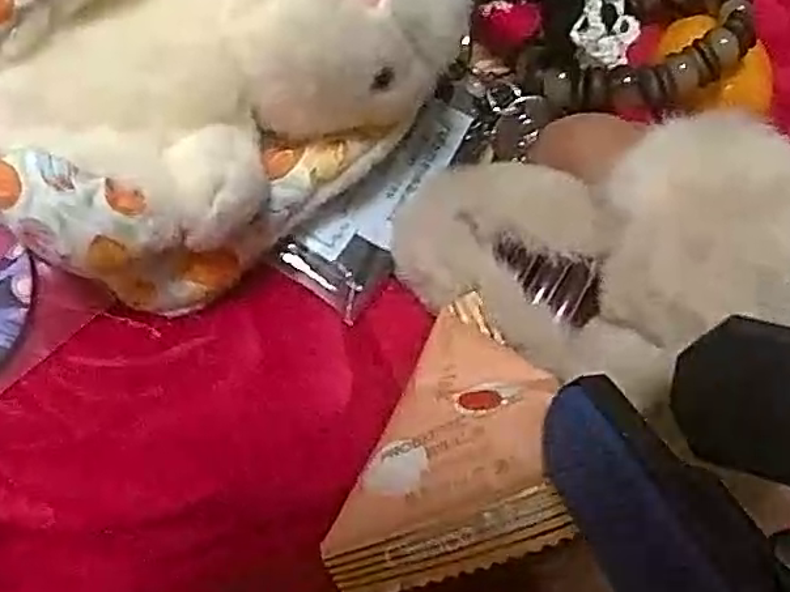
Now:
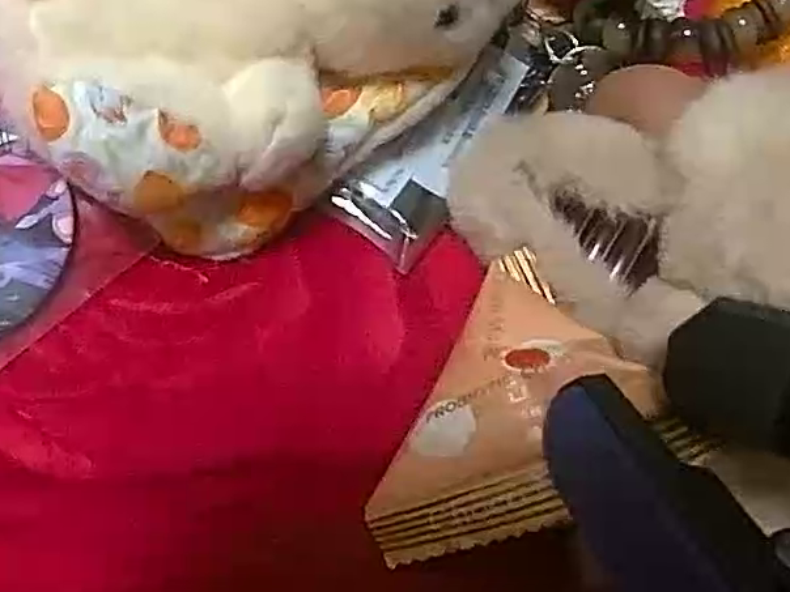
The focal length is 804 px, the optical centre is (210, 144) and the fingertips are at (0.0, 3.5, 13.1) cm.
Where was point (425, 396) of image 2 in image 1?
[377, 438]
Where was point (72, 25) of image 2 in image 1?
[23, 97]
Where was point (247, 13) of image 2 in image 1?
[190, 82]
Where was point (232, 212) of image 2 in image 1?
[180, 271]
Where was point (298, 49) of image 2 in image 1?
[240, 114]
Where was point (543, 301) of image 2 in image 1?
[493, 343]
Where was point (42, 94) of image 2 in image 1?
out of view
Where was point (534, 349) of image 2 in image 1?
[486, 390]
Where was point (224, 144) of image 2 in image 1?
[168, 208]
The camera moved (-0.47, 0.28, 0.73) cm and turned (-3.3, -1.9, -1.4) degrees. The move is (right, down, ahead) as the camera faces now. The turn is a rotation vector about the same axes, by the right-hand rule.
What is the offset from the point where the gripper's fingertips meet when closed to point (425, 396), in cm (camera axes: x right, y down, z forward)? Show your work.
Match in image 1: (377, 438)
Lens distortion: too large to triangulate
Depth ≈ 13.7 cm
Right of the camera ≈ 3.9 cm
Down from the camera ≈ 4.6 cm
From the fingertips = (right, down, depth) - fingertips = (3.9, 4.6, 13.7) - (0.0, 3.5, 13.1) = (3.9, 1.1, 0.6) cm
Between the fingers? maybe
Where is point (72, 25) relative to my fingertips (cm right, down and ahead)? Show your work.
Match in image 1: (23, 97)
Lens distortion: small
Without the rotation = (23, 97) rotated by (3.3, 1.9, 1.4) degrees = (52, 47)
Disparity in y = 47 - 25 = 22 px
Pixels from centre = 47 - 144 = -97 px
Depth = (focal length * move down - pixels from centre * move ahead) / disparity = (804 * 0.28 - (-97) * 0.73) / 22 = (225.12 - (-70.81)) / 22 = 295.93 / 22 = 13.5 cm
Right of the camera = (x - centre x) * depth / focal length = (72 - 210) * 13.5 / 804 = -2.3 cm
Down from the camera = (y - centre y) * depth / focal length = (25 - 144) * 13.5 / 804 = -2.0 cm
From the fingertips = (right, down, depth) - fingertips = (-2.3, -2.0, 13.5) - (0.0, 3.5, 13.1) = (-2.3, -5.5, 0.4) cm
Between the fingers? no
